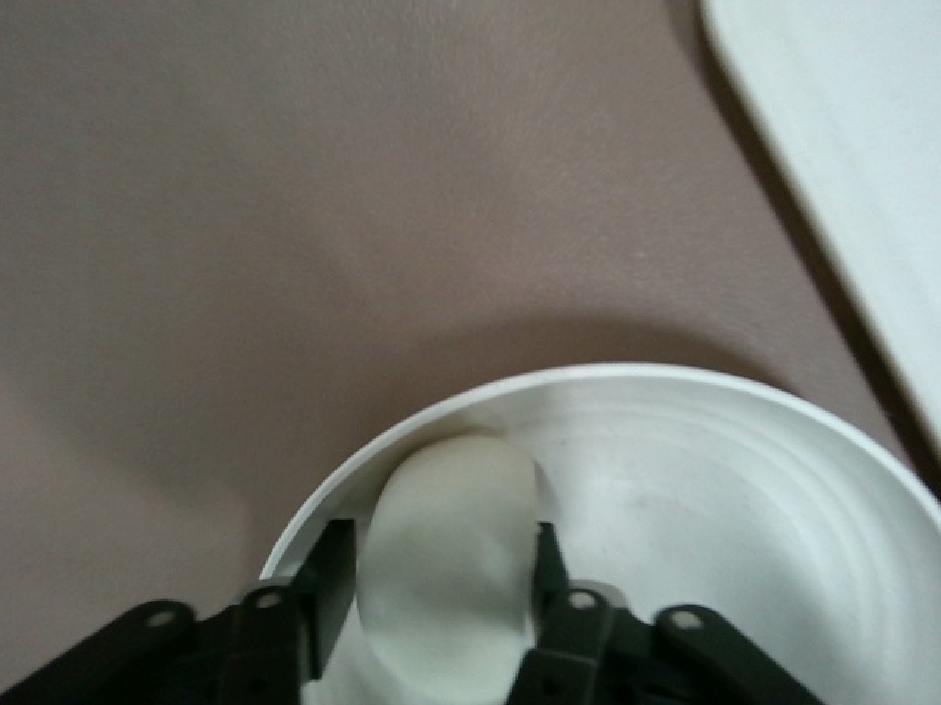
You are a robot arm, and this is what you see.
Prompt: Check whether the plate at <697, 485> sits less than 3.9 cm away from the jaw tips. True or false?
Response: false

